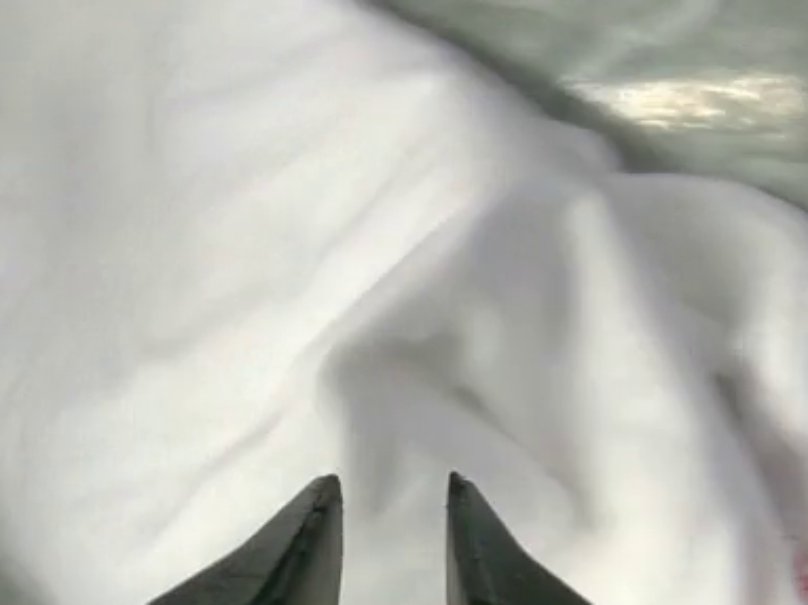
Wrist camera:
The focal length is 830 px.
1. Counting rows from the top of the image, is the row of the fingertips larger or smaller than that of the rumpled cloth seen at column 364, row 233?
larger
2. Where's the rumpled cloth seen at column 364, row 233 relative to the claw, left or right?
left
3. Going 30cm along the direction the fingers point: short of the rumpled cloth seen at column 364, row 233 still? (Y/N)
N
